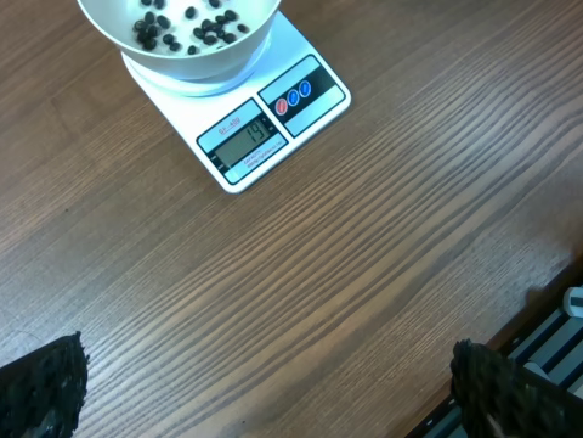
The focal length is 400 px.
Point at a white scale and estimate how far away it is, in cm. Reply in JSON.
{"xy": [245, 119], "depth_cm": 36.2}
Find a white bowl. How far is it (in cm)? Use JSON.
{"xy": [221, 59], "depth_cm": 30.0}
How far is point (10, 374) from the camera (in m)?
0.07
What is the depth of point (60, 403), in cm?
8.5
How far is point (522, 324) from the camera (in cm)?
36.2
